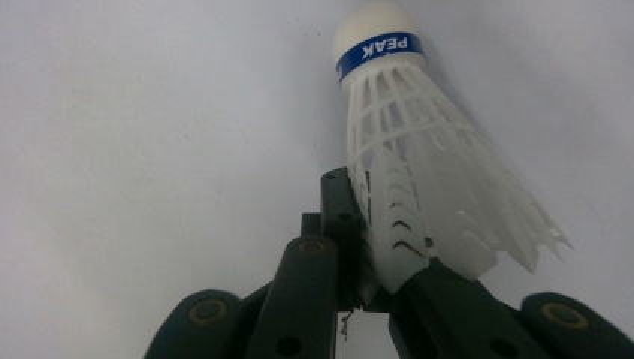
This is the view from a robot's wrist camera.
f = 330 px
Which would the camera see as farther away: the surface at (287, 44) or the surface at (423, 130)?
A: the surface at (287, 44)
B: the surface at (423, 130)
A
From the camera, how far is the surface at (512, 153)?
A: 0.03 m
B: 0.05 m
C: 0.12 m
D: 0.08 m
C
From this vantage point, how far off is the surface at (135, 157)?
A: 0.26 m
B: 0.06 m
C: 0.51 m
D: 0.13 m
D
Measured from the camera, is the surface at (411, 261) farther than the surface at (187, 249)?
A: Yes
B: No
B
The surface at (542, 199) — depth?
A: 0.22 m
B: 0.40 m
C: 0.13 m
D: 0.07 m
C
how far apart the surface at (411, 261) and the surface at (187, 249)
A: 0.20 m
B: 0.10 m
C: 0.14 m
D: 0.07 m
B
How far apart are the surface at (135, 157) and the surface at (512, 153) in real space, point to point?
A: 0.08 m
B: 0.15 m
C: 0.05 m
B
